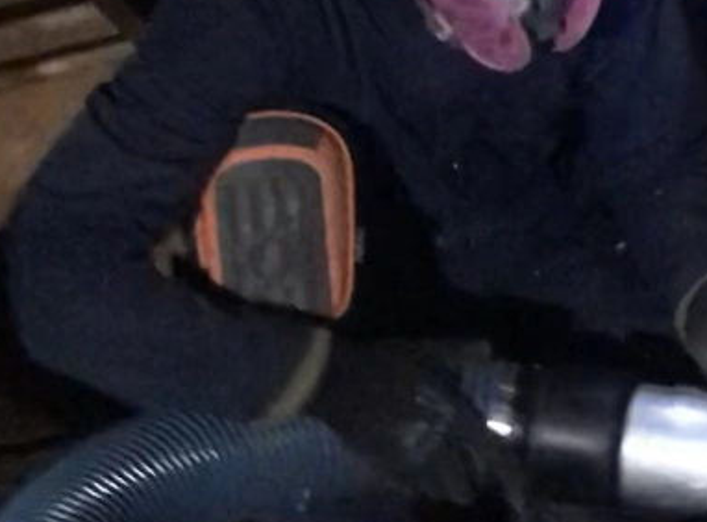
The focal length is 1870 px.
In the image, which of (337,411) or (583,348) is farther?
(583,348)

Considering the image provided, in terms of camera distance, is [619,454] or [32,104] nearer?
[619,454]

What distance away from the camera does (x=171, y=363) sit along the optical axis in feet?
5.99

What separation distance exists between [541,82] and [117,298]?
1.68 feet

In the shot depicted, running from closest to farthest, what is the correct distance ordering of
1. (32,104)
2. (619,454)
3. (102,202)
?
(619,454), (102,202), (32,104)

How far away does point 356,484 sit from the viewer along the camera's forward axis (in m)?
1.87

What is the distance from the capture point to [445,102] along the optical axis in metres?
1.98

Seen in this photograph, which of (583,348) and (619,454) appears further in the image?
(583,348)

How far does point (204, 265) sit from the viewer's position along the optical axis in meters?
1.87

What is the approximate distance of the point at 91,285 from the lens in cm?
185

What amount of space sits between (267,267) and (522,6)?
14.0 inches

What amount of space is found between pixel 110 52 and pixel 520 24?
2.03ft

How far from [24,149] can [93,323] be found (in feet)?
1.50

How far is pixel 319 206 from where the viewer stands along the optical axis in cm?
177

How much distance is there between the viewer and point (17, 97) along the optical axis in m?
2.26

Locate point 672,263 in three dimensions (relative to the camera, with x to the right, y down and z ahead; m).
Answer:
(0.35, 0.00, 2.05)

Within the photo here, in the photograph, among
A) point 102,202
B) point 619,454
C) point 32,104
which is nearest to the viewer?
point 619,454

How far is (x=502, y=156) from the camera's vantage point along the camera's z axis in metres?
2.06

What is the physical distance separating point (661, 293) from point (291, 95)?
49 centimetres

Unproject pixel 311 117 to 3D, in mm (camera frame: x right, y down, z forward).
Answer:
(-41, -140, 1826)

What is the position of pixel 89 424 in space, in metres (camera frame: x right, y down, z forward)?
(-0.48, 0.30, 3.46)

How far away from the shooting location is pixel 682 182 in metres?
2.08

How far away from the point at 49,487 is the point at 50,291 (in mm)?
195
